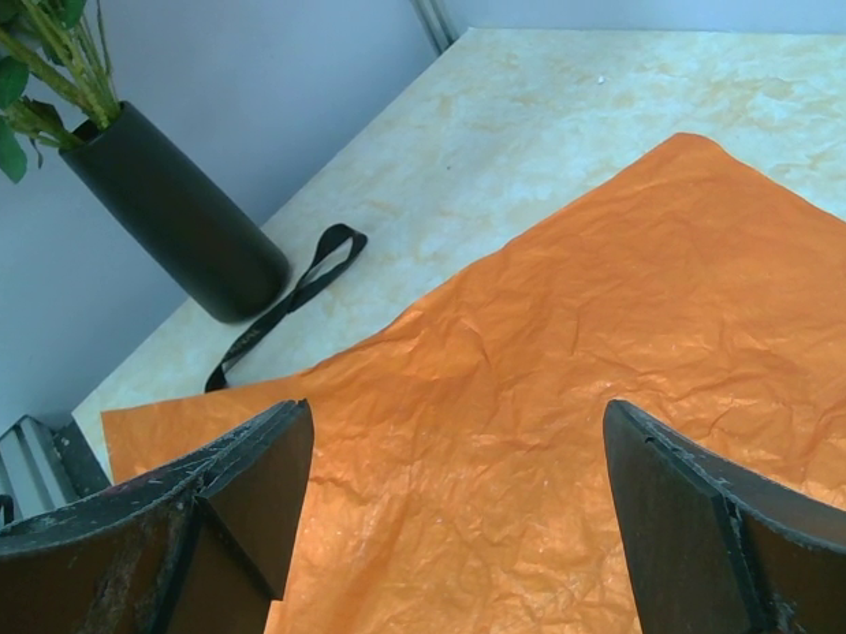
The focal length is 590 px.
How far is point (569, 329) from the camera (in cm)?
43.7
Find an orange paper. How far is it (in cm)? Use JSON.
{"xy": [696, 299], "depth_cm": 41.0}
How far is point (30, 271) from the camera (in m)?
0.620
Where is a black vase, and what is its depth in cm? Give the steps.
Location: (176, 212)
Edges: (143, 247), (210, 180)
Span in the image = √((210 - 143)² + (247 - 180)²) = 95 px
Actual span ≈ 8.5 cm
Distance from the camera = focal length × actual span / span in the image = 590 × 8.5 / 95 = 52.8 cm
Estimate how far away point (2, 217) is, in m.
0.587
